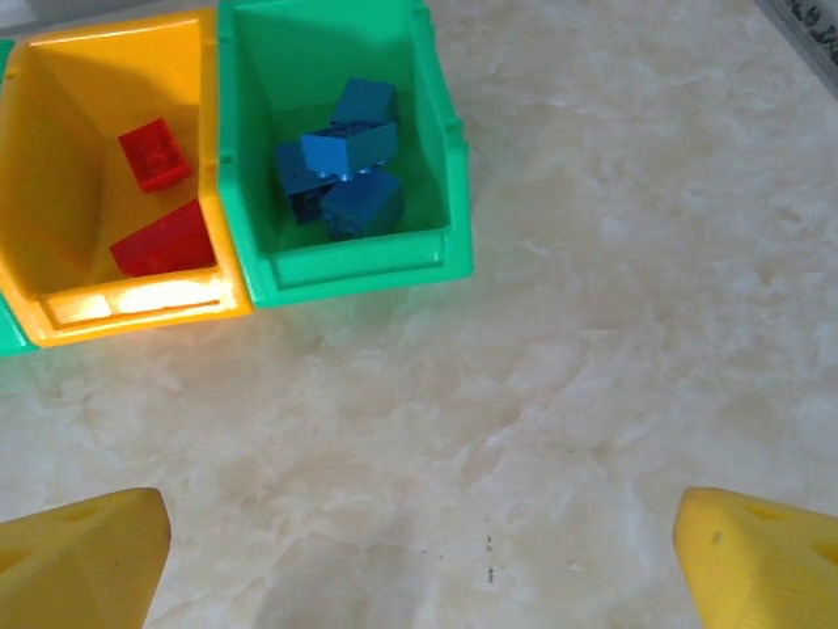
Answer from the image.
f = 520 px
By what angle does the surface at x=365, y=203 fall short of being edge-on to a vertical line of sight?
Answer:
approx. 87 deg
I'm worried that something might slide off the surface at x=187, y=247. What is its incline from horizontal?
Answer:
approx. 73 deg
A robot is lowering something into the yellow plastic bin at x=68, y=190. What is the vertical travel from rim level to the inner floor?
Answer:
approx. 73 millimetres
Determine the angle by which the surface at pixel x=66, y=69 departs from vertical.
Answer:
approx. 5 deg
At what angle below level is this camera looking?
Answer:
approx. 66 deg
